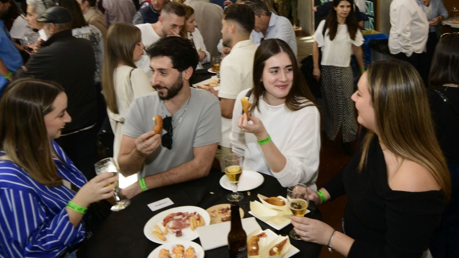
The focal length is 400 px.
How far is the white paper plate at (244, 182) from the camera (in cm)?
210.5
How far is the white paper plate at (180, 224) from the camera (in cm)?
178.9
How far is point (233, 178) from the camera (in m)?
1.82
